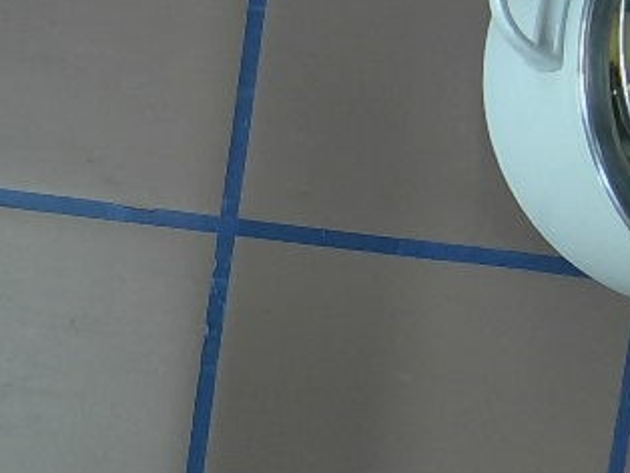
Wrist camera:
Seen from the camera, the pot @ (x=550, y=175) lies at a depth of 0.46 metres.
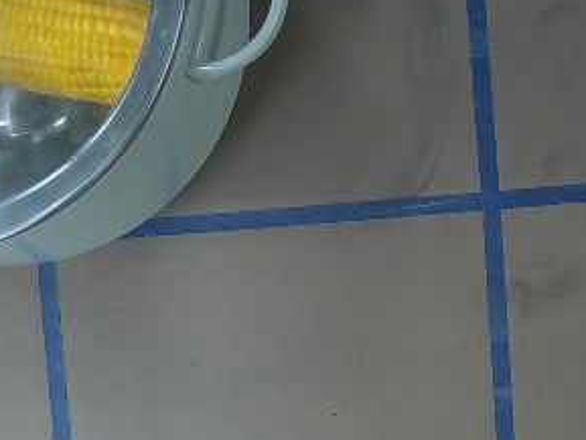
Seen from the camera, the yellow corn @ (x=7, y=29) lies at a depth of 0.43 metres.
